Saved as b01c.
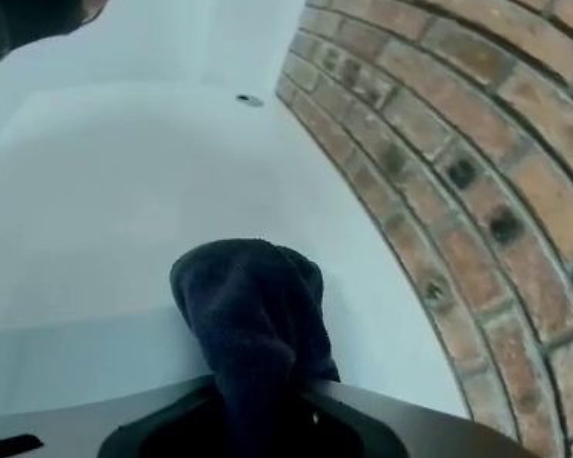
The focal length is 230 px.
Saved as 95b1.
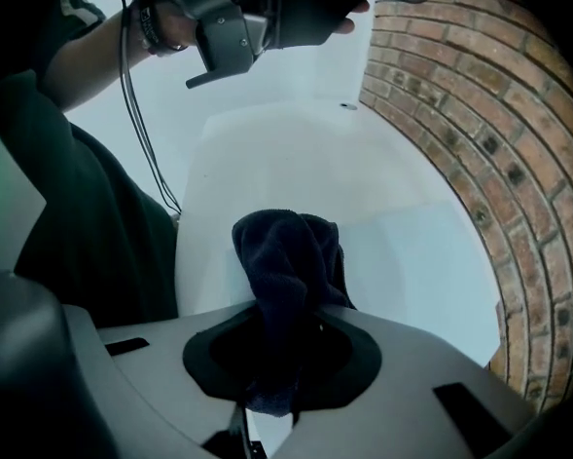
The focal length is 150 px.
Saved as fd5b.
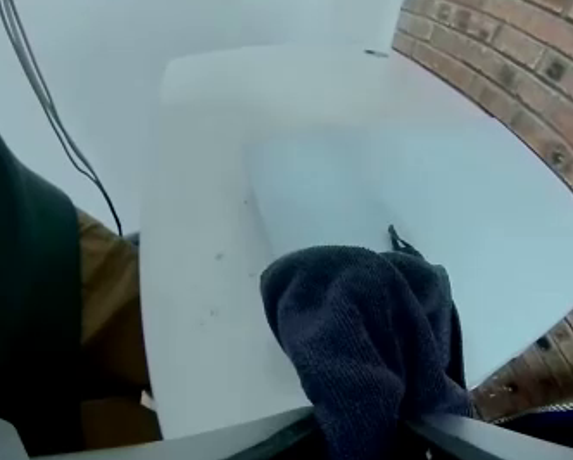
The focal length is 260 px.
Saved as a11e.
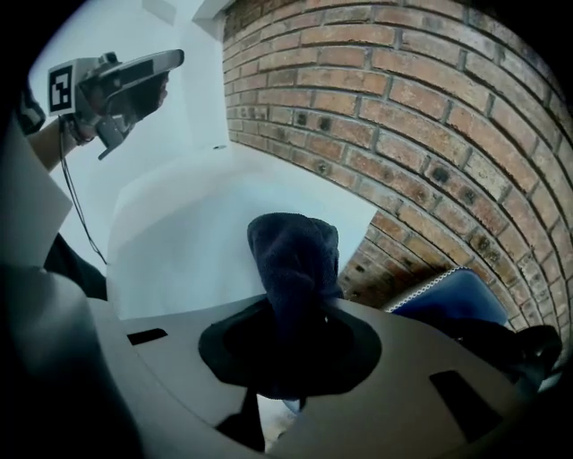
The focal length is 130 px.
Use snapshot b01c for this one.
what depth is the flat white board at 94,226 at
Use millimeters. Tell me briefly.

Close to 203 millimetres.

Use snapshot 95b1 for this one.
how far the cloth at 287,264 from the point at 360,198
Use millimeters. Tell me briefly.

Estimated: 202 millimetres.

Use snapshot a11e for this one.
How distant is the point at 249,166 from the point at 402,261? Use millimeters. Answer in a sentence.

I'd say 578 millimetres.

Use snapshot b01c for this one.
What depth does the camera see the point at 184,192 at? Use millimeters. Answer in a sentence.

It's 277 millimetres away.

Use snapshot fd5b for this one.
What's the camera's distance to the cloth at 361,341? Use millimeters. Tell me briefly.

Looks like 85 millimetres.

